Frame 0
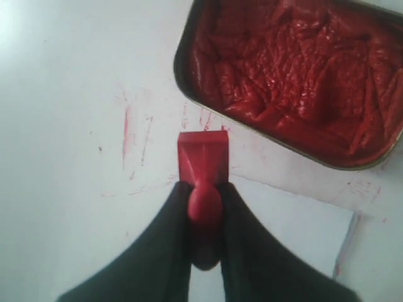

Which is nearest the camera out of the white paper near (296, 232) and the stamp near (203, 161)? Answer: The stamp.
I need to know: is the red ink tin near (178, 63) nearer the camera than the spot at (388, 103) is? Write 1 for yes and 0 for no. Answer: 0
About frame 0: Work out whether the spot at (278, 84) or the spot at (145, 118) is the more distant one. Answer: The spot at (145, 118).
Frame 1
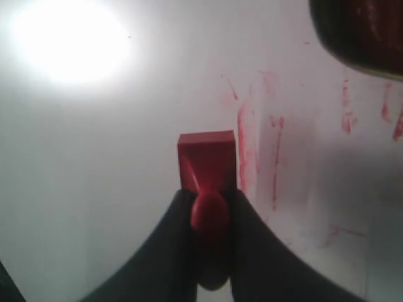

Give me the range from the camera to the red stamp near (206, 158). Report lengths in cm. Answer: 10.7 centimeters.
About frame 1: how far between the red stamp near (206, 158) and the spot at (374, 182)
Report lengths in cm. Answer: 5.6 centimeters.
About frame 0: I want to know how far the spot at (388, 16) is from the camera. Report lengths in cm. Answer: 15.5 centimeters.
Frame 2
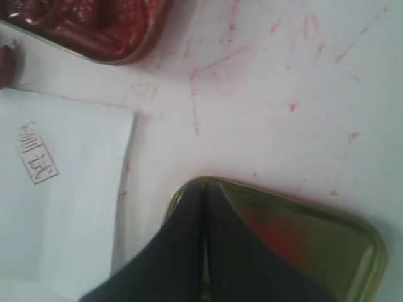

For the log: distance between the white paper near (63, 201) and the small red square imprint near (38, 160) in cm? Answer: 3.2 centimeters.
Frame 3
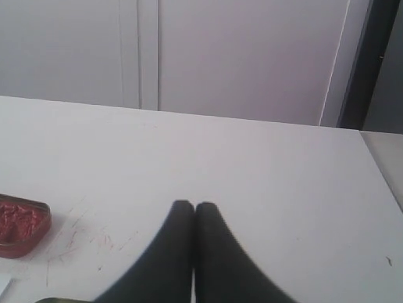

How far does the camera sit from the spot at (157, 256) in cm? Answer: 8.5 centimeters.
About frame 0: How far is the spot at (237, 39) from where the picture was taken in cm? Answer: 18.6 centimeters.
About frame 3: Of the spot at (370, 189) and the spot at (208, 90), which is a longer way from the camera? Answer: The spot at (208, 90).
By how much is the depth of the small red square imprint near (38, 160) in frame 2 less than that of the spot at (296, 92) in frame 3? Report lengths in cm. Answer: 94.2 centimeters.
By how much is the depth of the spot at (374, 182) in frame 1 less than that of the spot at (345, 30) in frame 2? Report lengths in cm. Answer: 5.7 centimeters.
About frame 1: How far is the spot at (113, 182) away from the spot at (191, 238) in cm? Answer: 15.2 centimeters.
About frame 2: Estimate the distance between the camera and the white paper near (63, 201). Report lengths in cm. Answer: 21.2 centimeters.
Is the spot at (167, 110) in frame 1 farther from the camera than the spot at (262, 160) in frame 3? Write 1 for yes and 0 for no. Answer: 0
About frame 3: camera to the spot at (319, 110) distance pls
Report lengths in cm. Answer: 117.4 centimeters.
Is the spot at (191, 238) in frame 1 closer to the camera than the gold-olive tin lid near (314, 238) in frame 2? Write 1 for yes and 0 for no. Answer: 1
